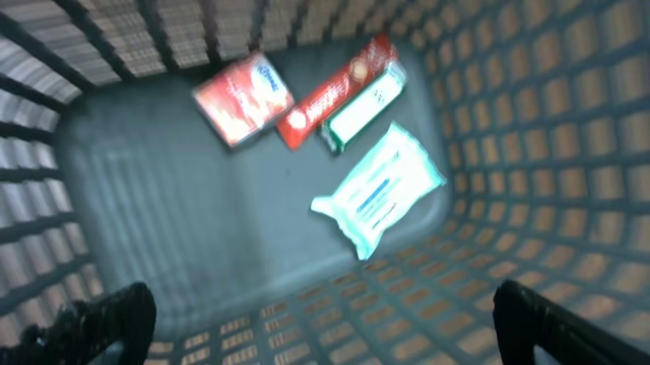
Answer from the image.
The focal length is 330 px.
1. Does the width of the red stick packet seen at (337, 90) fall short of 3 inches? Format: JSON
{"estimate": true}
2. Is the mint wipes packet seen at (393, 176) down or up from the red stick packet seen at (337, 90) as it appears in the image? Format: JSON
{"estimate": "down"}
